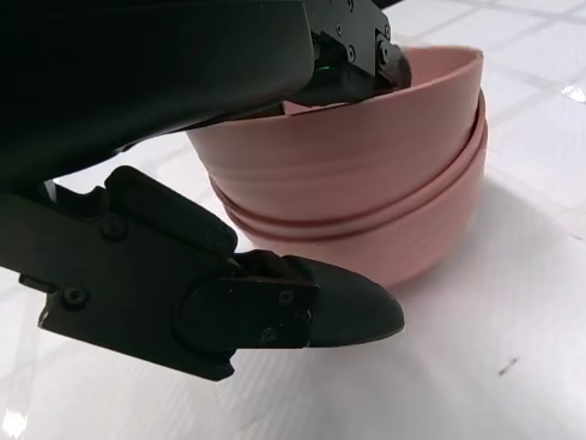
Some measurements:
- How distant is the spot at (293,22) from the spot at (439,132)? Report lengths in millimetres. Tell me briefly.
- Around 81mm.
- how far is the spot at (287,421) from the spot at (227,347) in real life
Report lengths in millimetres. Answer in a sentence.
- It's about 94mm.
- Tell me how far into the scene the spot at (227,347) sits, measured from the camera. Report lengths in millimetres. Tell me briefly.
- About 101mm from the camera.
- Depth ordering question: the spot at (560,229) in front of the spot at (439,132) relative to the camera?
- No
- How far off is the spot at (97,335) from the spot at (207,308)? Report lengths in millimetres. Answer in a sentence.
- It comes to 21mm.
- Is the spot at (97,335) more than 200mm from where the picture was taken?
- No
